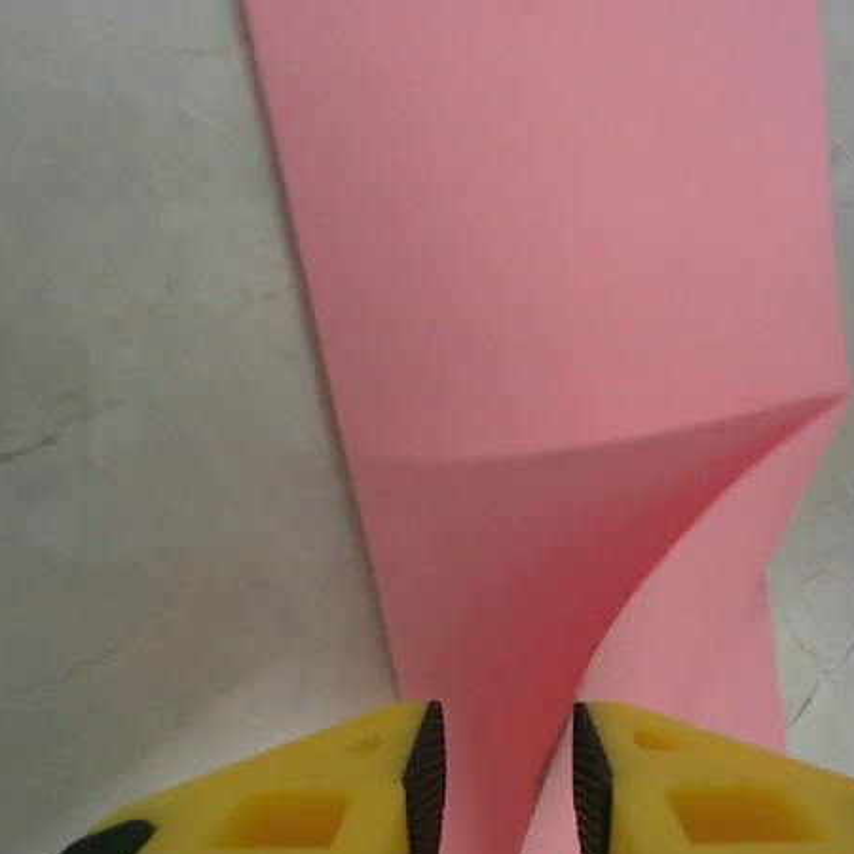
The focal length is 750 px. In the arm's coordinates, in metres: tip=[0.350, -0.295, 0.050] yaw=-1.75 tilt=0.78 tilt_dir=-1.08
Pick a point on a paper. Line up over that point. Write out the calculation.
Paper: pixel (560, 200)
Spot straight below the gripper: (393, 684)
Gap right in the picture ≈ 0.032 m
Gap up in the picture ≈ 0.081 m
Picture right, in the arm's axes = (cos(yaw), sin(yaw)) = (cos(-1.75), sin(-1.75)) = (-0.178, -0.984)
Picture up, in the arm's axes = (-sin(yaw), cos(yaw)) = (0.984, -0.178)
Move = gap right * picture right + gap up * picture up = 0.032 * (-0.178, -0.984) + 0.081 * (0.984, -0.178) = (0.074, -0.046) m
Target = tip + move = (0.350, -0.295) + (0.074, -0.046) = (0.424, -0.341) m
Length of the move = sqrt(0.074^2 + (-0.046)^2) = 0.087 m
Already lined up (within 0.02 m)? 0.087 >= 0.02, so no
